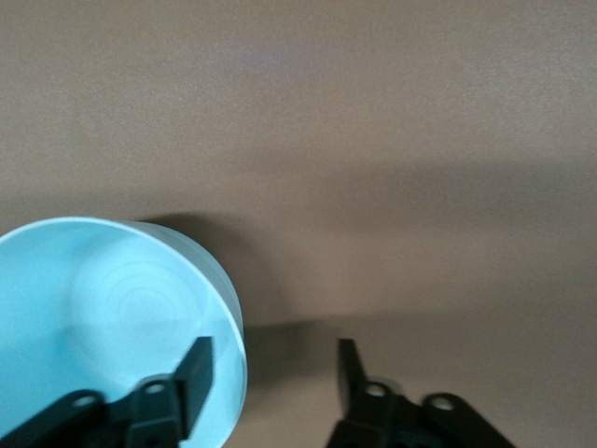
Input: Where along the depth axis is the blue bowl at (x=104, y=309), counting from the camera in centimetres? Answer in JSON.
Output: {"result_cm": 18.1}
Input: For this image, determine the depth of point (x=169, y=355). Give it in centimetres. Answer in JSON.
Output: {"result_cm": 18.5}
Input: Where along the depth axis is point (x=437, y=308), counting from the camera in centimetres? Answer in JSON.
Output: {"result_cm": 17.6}
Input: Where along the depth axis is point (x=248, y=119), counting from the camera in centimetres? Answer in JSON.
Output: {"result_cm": 16.2}
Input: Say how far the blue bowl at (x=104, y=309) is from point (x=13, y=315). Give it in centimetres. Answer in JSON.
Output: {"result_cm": 3.6}
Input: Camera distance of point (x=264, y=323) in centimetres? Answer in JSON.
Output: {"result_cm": 18.2}
